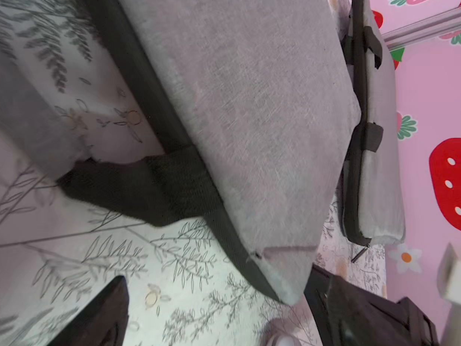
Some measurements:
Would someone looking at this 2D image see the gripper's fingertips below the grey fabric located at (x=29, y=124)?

yes

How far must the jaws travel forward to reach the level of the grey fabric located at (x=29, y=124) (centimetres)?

3.7cm

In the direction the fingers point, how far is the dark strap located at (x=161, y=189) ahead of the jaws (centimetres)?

3.1cm

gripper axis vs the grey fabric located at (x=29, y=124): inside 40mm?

no

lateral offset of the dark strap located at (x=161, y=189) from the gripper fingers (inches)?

left: 1.3in

